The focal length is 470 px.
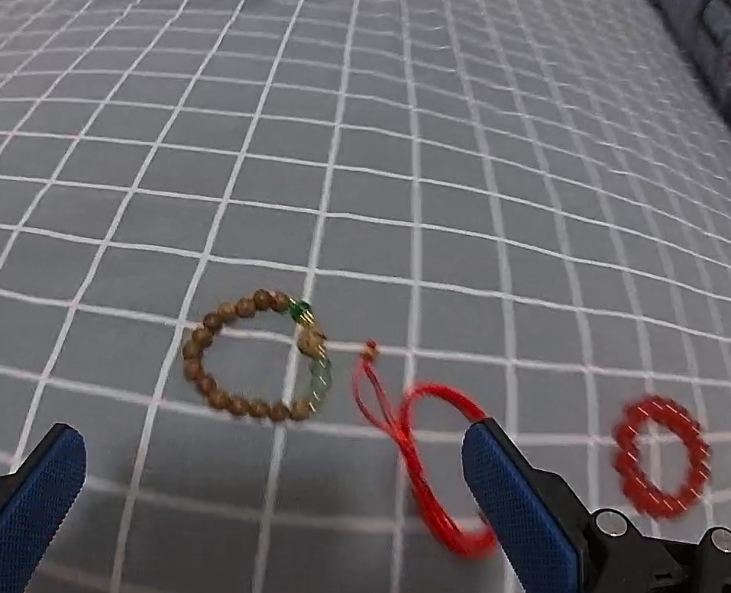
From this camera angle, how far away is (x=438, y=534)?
0.538 feet

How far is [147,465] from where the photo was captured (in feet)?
0.497

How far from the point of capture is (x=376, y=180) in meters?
0.259

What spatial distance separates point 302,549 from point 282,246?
0.135 metres

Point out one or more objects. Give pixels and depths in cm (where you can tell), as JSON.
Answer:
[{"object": "red bead bracelet", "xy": [660, 466]}, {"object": "bed", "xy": [276, 104], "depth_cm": 27.9}, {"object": "red cord bracelet", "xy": [428, 472]}, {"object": "brown bracelet", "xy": [257, 363]}]

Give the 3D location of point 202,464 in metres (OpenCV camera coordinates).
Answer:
(-0.058, 0.062, 0.158)

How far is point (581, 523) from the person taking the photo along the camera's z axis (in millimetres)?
73

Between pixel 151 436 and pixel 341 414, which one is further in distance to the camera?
pixel 341 414

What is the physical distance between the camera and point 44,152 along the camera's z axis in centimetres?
21.7

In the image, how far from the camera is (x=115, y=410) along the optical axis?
0.522ft

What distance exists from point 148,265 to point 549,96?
36.8 centimetres

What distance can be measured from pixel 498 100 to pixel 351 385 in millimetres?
279

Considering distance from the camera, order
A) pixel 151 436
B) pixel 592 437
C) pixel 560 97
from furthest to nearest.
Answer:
pixel 560 97
pixel 592 437
pixel 151 436

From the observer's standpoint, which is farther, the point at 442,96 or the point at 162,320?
the point at 442,96

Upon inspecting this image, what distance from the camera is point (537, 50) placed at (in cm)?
43.1

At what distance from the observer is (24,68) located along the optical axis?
0.257m

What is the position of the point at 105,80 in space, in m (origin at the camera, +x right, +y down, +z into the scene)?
(-0.172, -0.152, 0.263)

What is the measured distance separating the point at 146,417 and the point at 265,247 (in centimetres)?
9.7
